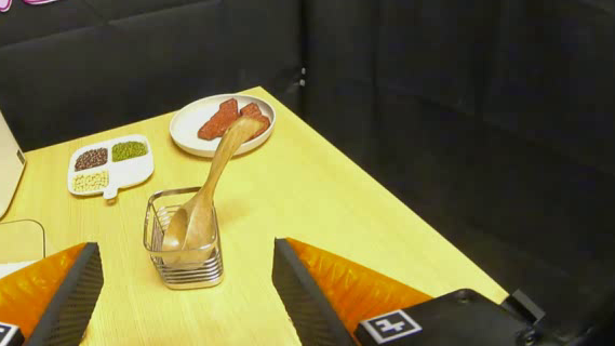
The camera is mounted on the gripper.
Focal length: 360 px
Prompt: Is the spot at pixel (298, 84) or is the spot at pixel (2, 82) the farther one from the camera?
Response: the spot at pixel (298, 84)

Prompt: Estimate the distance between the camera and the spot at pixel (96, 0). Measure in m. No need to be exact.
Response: about 0.56 metres

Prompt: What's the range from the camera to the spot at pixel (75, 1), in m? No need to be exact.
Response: about 0.53 metres

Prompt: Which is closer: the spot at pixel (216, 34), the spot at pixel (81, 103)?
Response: the spot at pixel (81, 103)

